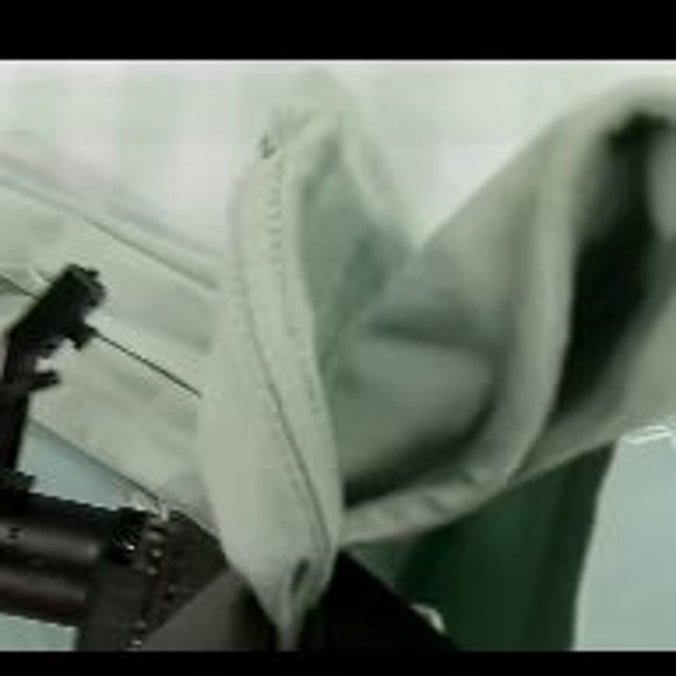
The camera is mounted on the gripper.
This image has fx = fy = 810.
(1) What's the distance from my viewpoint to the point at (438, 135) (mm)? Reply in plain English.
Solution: In this image, the depth of the point at (438, 135) is roughly 427 millimetres.
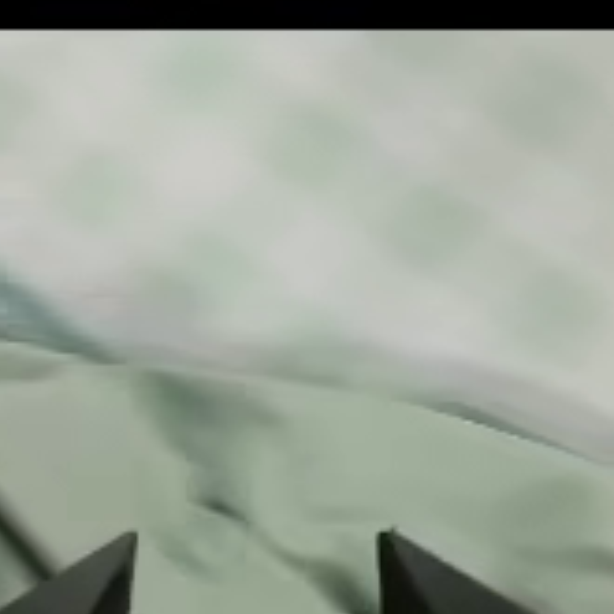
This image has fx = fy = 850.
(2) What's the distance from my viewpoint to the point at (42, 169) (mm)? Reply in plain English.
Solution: In this image, the depth of the point at (42, 169) is roughly 454 millimetres.
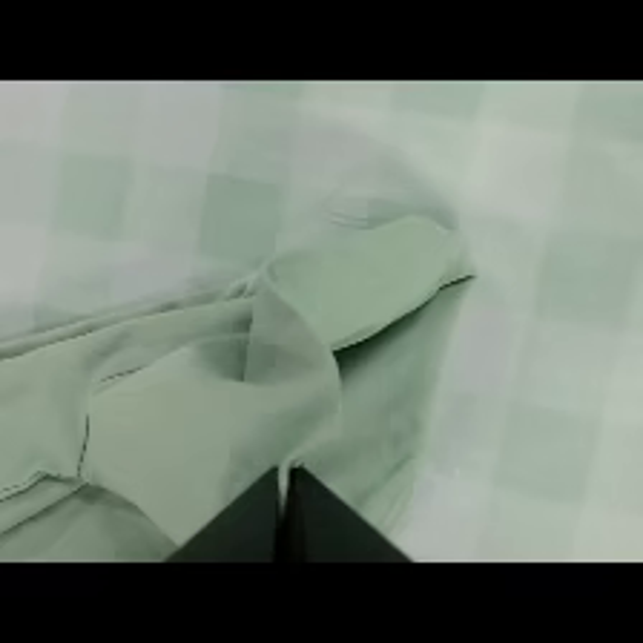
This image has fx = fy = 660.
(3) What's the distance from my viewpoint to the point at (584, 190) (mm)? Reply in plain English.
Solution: In this image, the depth of the point at (584, 190) is roughly 284 millimetres.
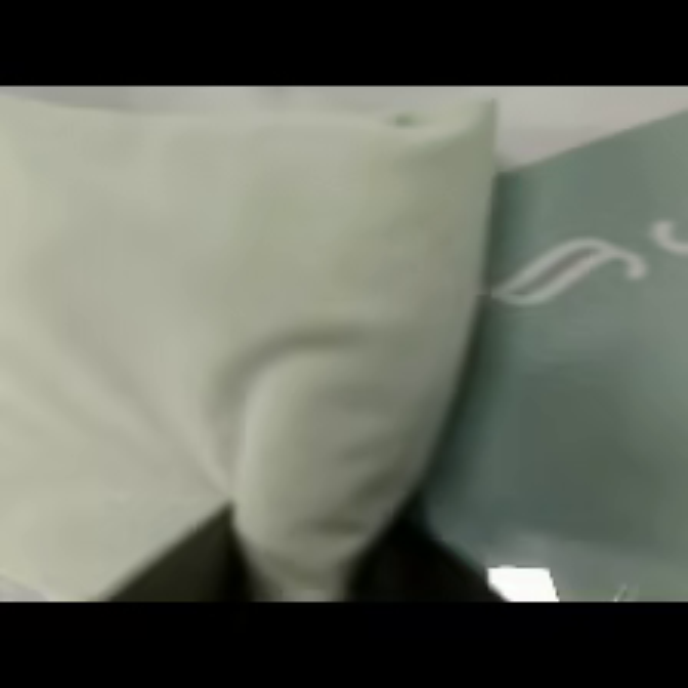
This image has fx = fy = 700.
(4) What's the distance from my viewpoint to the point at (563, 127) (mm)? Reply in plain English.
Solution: In this image, the depth of the point at (563, 127) is roughly 112 millimetres.
